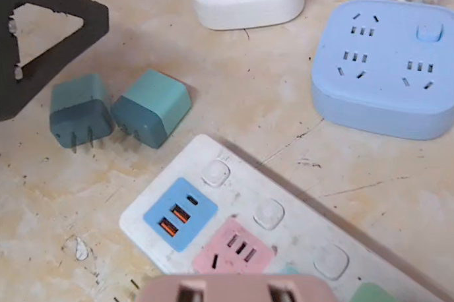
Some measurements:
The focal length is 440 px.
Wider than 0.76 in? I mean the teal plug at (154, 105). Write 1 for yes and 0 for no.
1
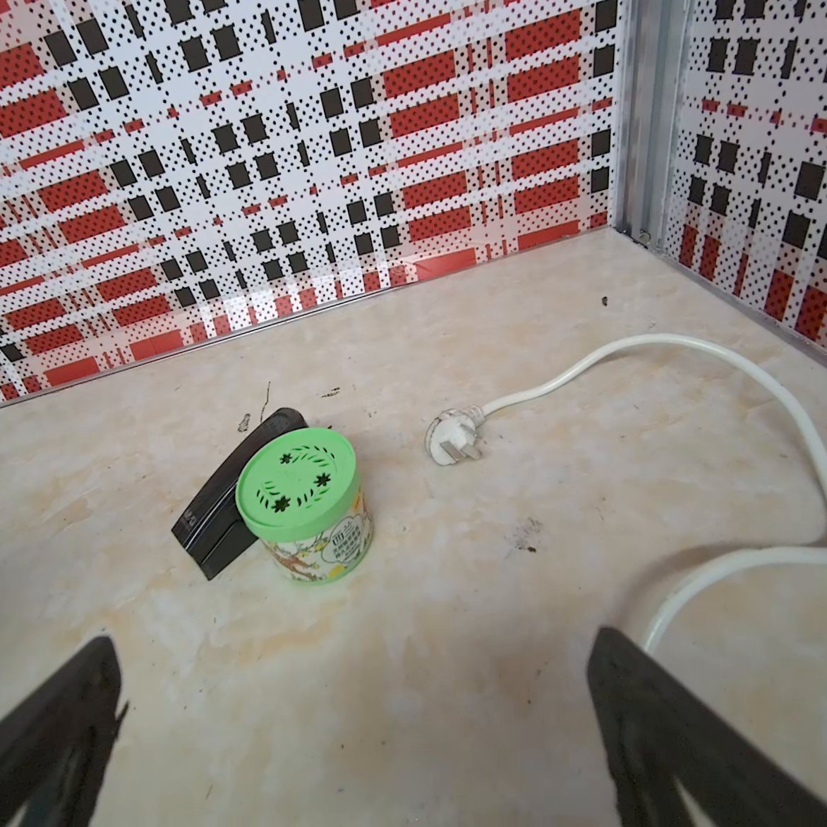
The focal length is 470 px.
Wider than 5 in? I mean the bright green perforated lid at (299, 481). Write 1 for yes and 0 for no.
0
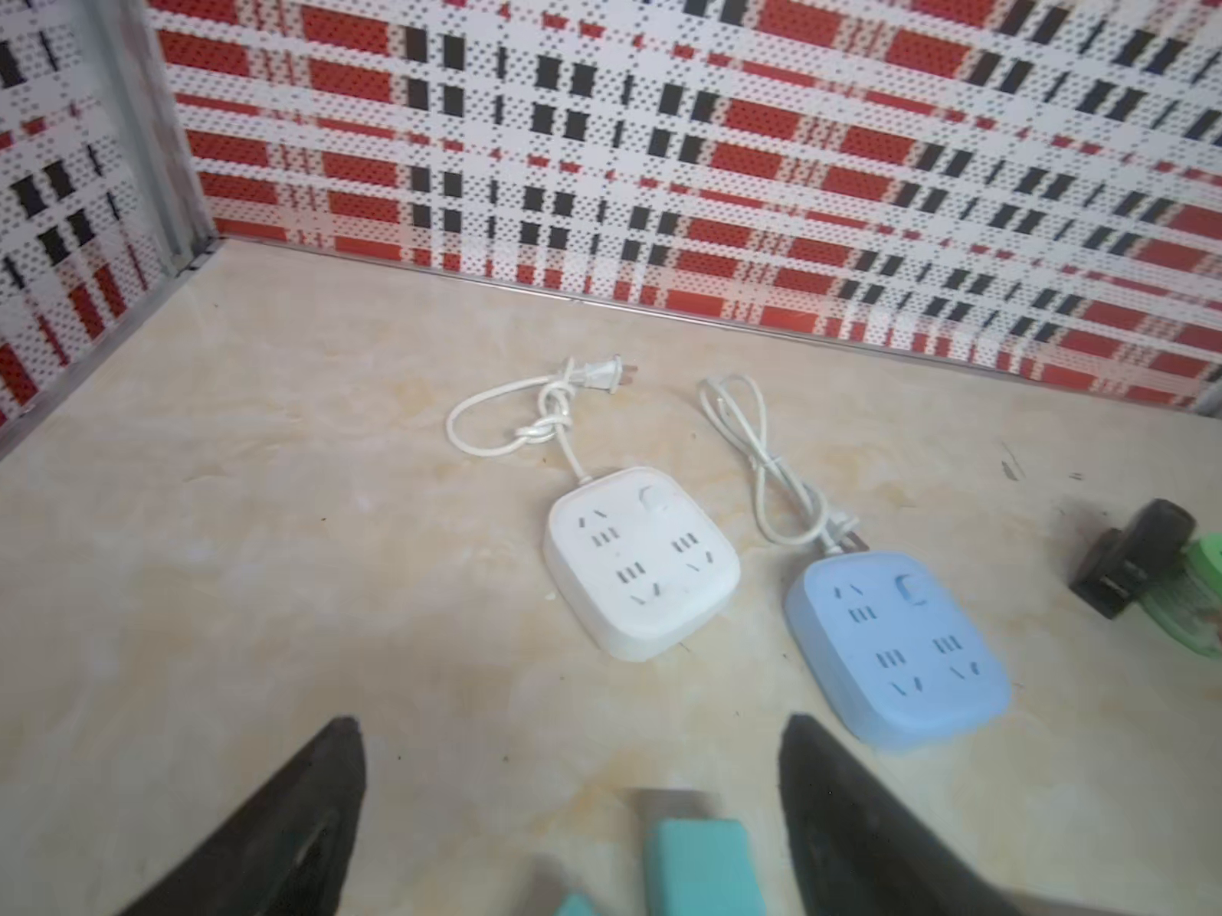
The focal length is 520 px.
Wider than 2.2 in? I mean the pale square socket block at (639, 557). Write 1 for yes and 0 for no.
1
